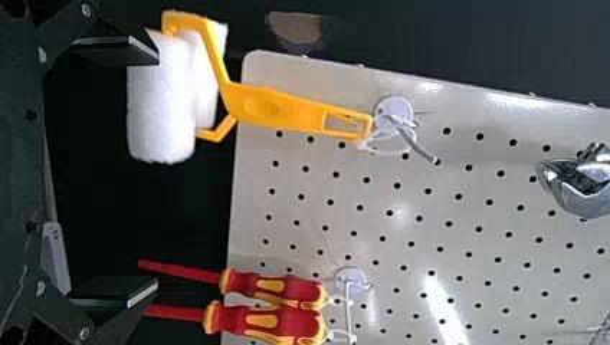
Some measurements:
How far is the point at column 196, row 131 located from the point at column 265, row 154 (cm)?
Approximately 7.4 centimetres.
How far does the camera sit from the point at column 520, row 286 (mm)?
Approximately 314 millimetres.
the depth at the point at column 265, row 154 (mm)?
Approximately 294 millimetres.
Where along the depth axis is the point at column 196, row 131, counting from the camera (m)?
Approximately 0.239 metres.
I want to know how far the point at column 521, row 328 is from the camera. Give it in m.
Approximately 0.329 metres.
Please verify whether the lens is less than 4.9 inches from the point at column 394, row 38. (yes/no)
No.
